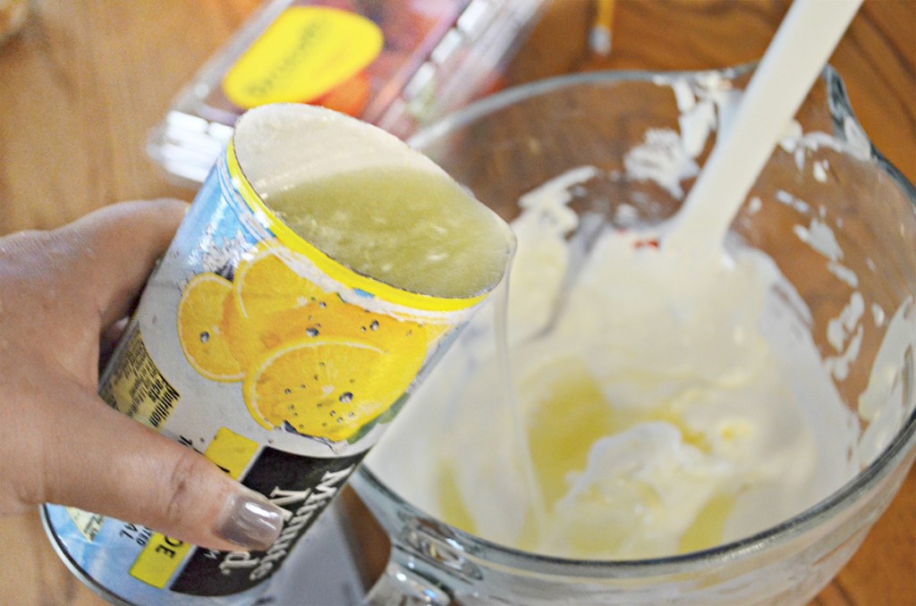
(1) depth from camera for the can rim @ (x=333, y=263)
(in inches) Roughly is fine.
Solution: Depth: 12 inches.
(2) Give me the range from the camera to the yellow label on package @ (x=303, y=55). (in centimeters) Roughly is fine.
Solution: It's 57 centimeters away.
